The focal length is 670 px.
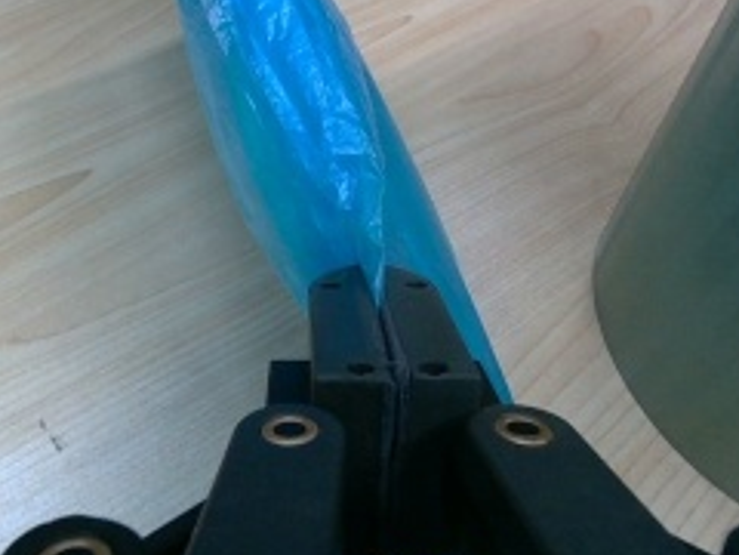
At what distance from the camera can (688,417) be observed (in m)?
0.210

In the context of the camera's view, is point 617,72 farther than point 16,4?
Yes

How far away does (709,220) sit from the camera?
18.5 cm

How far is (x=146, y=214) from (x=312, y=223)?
12.8 cm

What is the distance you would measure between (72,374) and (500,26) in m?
0.261

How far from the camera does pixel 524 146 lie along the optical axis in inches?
11.44

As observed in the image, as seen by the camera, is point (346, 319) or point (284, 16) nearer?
point (346, 319)

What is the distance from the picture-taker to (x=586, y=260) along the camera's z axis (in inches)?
10.22

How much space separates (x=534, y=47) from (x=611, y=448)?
20.2cm

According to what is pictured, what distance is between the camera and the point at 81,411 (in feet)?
0.629

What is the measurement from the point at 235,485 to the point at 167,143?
8.69 inches

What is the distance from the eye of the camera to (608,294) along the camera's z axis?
9.42 inches

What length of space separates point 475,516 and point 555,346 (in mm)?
168

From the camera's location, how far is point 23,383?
0.193 meters

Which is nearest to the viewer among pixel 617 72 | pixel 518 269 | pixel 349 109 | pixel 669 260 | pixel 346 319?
pixel 346 319

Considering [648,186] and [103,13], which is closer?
[648,186]

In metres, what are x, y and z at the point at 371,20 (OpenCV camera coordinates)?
(0.000, -0.124, 0.328)

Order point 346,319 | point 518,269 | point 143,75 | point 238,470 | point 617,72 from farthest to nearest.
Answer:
1. point 617,72
2. point 143,75
3. point 518,269
4. point 346,319
5. point 238,470

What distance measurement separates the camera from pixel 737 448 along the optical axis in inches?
7.88

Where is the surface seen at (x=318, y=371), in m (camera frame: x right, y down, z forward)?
(-0.006, 0.011, 0.081)

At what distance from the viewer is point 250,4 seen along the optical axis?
0.476 feet

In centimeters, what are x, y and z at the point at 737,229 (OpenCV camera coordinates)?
(9.1, -1.2, 17.6)

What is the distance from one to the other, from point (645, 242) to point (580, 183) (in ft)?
0.239
